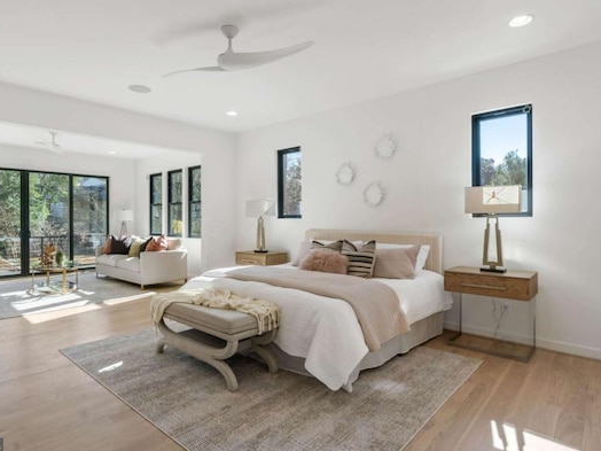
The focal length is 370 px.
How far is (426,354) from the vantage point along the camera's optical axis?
3313mm

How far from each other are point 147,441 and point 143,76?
11.0ft

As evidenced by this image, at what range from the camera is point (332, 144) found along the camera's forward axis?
5074 millimetres

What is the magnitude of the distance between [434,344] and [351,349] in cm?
146

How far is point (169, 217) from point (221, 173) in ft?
7.86

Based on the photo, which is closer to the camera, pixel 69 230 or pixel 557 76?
pixel 557 76

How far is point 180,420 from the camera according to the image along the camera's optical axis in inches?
87.5

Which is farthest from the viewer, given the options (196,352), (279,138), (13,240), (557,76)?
(13,240)

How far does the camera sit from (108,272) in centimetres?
685

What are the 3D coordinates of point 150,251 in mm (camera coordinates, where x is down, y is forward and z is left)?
(447, 6264, 2562)

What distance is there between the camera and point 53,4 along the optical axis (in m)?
2.48

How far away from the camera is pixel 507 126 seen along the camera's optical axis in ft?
12.2

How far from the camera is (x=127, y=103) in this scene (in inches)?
184

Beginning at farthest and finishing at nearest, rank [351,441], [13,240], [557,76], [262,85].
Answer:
[13,240] → [262,85] → [557,76] → [351,441]

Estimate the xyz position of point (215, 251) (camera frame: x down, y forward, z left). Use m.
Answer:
(0.44, 6.19, 1.44)

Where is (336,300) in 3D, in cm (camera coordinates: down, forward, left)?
(55, 275, -27)

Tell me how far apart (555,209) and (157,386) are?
366cm

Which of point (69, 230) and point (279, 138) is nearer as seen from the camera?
point (279, 138)

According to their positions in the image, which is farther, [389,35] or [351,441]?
[389,35]

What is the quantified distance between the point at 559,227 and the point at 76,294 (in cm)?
632

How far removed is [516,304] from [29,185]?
869 cm

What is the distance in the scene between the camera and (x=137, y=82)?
12.9 feet

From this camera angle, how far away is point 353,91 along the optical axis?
433 cm
